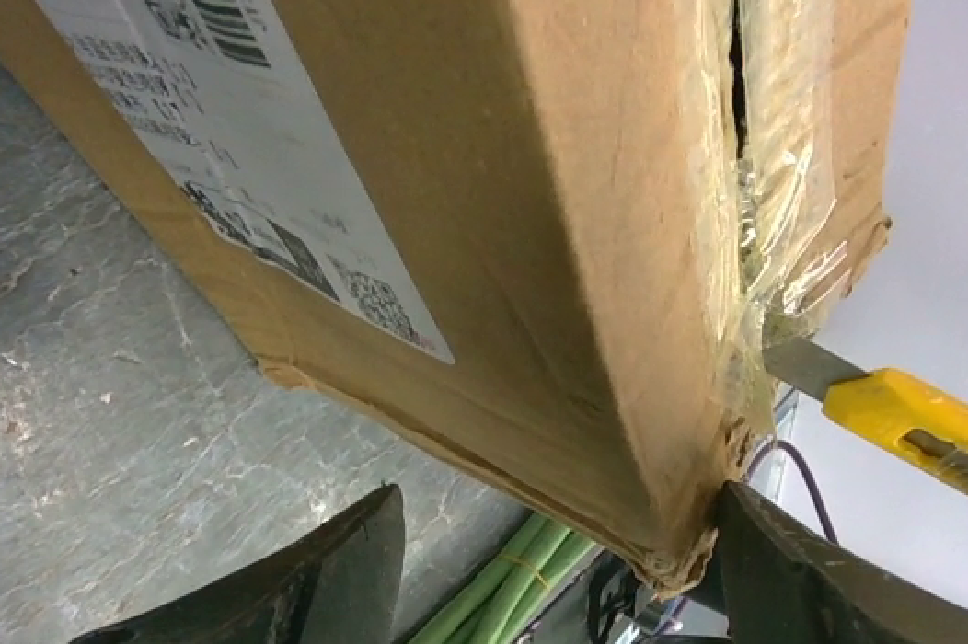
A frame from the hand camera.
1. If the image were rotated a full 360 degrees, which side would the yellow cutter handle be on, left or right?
right
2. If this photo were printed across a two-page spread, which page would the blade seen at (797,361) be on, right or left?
right
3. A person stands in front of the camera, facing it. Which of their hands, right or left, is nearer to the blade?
left
